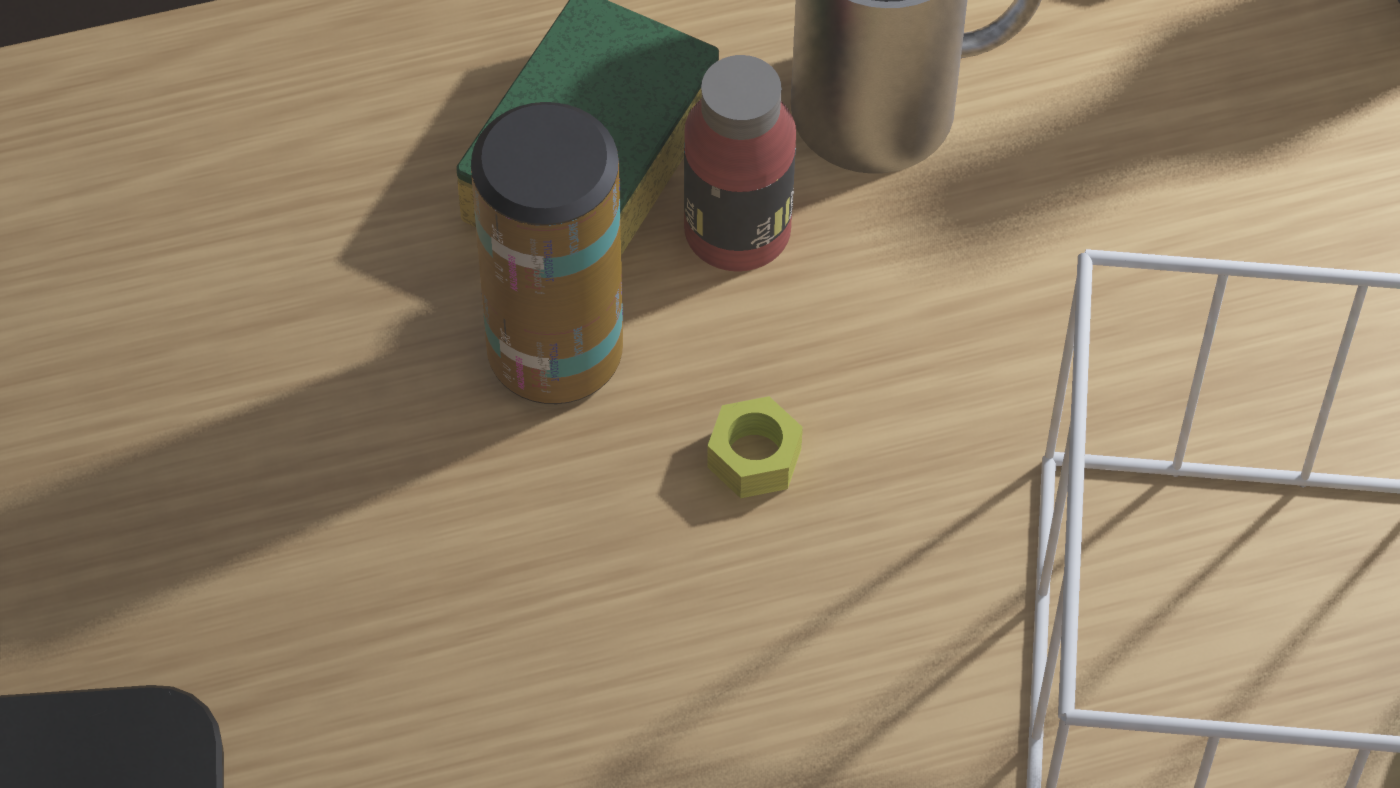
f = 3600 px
(1) Is distance camera to the bottle seen at 739,166 smaller than 3 metres?
Solution: yes
(2) Give me the depth of the nut seen at 761,424. In m, please. Reply in plain English.
Solution: The depth of the nut seen at 761,424 is 1.38 metres.
(3) Say the depth of pixel 949,457. In m, please. Reply in plain English.
Solution: Pixel 949,457 lies at roughly 1.38 metres from the camera.
(4) The can seen at 549,251 is how far from the nut seen at 761,424? In m, please. Reply in plain English.
Solution: The real-world distance between the nut seen at 761,424 and the can seen at 549,251 is approximately 0.13 metres.
(5) Find the depth of the can seen at 549,251. In m, please. Reply in plain English.
Solution: The camera is separated from the can seen at 549,251 by 1.29 metres.
(6) Tell me how far into the scene pixel 705,503 sits, measured from the camera. In m, please. Reply in plain English.
Solution: From the viewpoint of this photo, pixel 705,503 is 1.37 metres away.
(7) Tell me how far into the scene pixel 546,20 sits, measured from the camera. In m, please. Reply in plain English.
Solution: Seen from the camera, pixel 546,20 lies at a depth of 1.48 metres.
